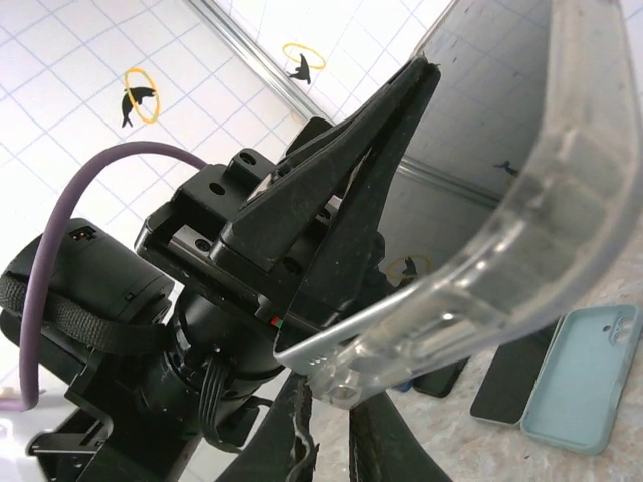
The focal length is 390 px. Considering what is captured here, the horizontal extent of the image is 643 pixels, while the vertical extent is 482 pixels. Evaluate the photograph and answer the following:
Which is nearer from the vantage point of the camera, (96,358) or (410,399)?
(96,358)

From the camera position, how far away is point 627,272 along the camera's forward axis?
412mm

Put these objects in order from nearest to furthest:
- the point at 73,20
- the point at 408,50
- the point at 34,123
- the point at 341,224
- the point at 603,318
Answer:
the point at 341,224, the point at 603,318, the point at 408,50, the point at 34,123, the point at 73,20

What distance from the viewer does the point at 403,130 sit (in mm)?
119

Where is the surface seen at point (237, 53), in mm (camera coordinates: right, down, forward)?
(-188, -402, 837)

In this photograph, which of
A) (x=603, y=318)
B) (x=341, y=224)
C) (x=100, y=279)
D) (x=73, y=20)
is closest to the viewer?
(x=341, y=224)

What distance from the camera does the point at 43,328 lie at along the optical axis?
178 millimetres

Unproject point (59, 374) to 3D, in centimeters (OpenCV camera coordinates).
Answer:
(-13.2, 6.6, 19.3)

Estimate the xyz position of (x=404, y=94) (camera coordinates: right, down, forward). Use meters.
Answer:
(0.024, -0.044, 0.117)

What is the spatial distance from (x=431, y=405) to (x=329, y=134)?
45.0 cm

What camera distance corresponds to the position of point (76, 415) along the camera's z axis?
0.212 meters

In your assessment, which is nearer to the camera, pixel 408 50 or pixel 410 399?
pixel 410 399

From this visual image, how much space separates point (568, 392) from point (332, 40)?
628 millimetres

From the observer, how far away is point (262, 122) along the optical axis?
83.8 centimetres

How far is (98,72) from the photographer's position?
0.746 m

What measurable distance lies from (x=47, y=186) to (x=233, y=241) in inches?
29.19

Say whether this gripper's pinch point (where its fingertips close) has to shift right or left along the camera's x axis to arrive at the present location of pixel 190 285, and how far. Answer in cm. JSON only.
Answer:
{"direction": "left", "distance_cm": 4.9}

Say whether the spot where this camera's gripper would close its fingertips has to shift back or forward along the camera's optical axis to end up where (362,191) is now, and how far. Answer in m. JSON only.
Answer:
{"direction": "forward", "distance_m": 0.025}

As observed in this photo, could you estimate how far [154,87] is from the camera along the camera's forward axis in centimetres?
77.6

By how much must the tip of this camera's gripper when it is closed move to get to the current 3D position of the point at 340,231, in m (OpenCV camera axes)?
(0.002, -0.038, 0.027)

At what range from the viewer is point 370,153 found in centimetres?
12.2

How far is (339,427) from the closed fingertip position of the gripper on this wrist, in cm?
60.1

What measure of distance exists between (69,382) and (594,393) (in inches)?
15.51

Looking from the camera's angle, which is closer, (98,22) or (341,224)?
(341,224)

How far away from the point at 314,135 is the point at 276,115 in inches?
26.85

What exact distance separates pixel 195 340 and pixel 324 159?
9.2 cm

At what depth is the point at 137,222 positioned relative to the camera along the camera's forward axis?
2.400 ft
